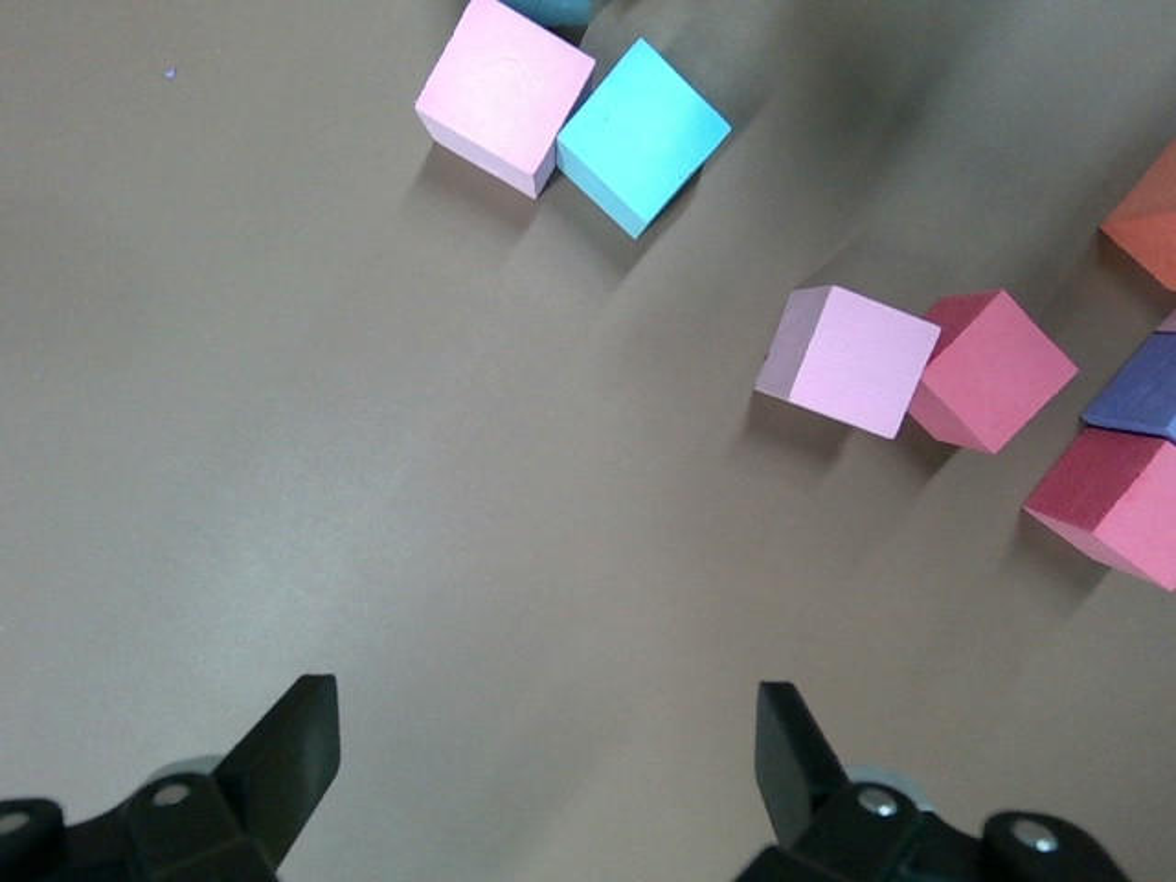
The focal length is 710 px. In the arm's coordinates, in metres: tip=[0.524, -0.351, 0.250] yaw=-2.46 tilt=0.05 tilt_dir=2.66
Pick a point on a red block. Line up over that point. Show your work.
Red block: pixel (1108, 495)
Spot straight below the gripper: (568, 498)
Gap right in the image ≈ 0.288 m
Gap up in the image ≈ 0.004 m
Image right, in the arm's axes = (cos(yaw), sin(yaw)) = (cos(-2.46), sin(-2.46)) = (-0.777, -0.630)
Image up, in the arm's axes = (-sin(yaw), cos(yaw)) = (0.630, -0.777)
Move = gap right × image right + gap up × image up = 0.288 × (-0.777, -0.630) + 0.004 × (0.630, -0.777) = (-0.221, -0.185) m
Goal = tip + move = (0.524, -0.351) + (-0.221, -0.185) = (0.303, -0.536) m
Length of the move = √((-0.221)² + (-0.185)²) = 0.288 m
Lined up before the move (within 0.02 m)? 0.288 ≥ 0.02, so no
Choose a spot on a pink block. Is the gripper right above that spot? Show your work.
Pink block: pixel (504, 87)
Spot straight below the gripper: (568, 498)
Gap right in the image ≈ -0.023 m
Gap up in the image ≈ 0.207 m
Image right, in the arm's axes = (cos(yaw), sin(yaw)) = (cos(-2.46), sin(-2.46)) = (-0.777, -0.630)
Image up, in the arm's axes = (-sin(yaw), cos(yaw)) = (0.630, -0.777)
Move = gap right × image right + gap up × image up = -0.023 × (-0.777, -0.630) + 0.207 × (0.630, -0.777) = (0.148, -0.146) m
Goal = tip + move = (0.524, -0.351) + (0.148, -0.146) = (0.672, -0.497) m
Length of the move = √(0.148² + (-0.146)²) = 0.208 m
Lined up (within 0.02 m)? 0.208 ≥ 0.02, so no
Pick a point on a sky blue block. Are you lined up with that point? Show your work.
Sky blue block: pixel (647, 129)
Spot straight below the gripper: (568, 498)
Gap right in the image ≈ 0.043 m
Gap up in the image ≈ 0.186 m
Image right, in the arm's axes = (cos(yaw), sin(yaw)) = (cos(-2.46), sin(-2.46)) = (-0.777, -0.630)
Image up, in the arm's axes = (-sin(yaw), cos(yaw)) = (0.630, -0.777)
Move = gap right × image right + gap up × image up = 0.043 × (-0.777, -0.630) + 0.186 × (0.630, -0.777) = (0.084, -0.172) m
Goal = tip + move = (0.524, -0.351) + (0.084, -0.172) = (0.608, -0.523) m
Length of the move = √(0.084² + (-0.172)²) = 0.191 m
Lined up (within 0.02 m)? 0.191 ≥ 0.02, so no
